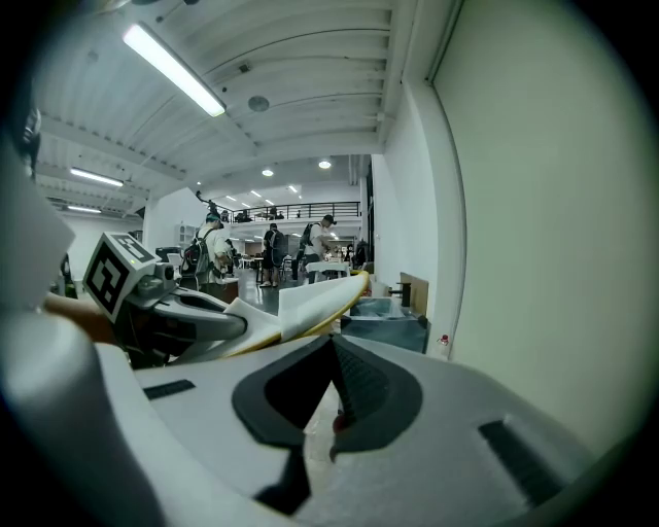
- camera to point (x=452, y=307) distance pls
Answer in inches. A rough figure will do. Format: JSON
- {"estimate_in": 29}
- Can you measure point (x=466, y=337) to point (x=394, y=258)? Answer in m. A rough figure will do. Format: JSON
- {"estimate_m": 1.16}
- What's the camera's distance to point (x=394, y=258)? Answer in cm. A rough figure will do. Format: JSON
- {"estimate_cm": 171}
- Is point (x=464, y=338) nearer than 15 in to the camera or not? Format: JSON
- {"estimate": false}
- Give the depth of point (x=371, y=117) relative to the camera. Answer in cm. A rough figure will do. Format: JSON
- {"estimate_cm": 159}
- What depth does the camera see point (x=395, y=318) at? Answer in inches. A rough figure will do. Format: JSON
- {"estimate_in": 33}
